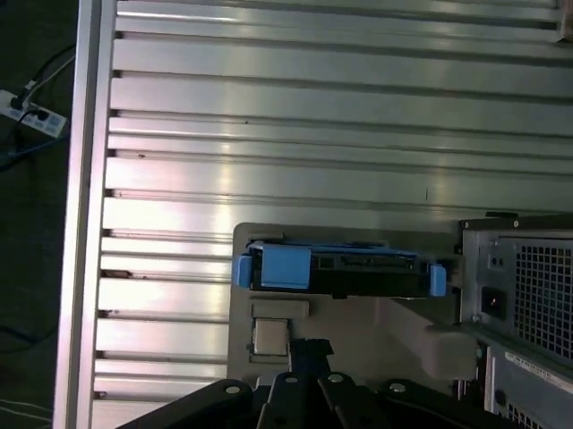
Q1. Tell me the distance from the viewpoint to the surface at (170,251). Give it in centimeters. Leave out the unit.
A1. 35.2

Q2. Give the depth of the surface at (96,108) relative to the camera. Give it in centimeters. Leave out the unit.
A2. 35.2

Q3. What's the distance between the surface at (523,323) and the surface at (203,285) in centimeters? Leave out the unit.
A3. 27.9

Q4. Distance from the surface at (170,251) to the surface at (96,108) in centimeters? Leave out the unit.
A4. 16.1

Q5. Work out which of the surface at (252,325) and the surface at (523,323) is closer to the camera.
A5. surface at (523,323)

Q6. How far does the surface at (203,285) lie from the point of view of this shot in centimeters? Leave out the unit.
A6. 35.2

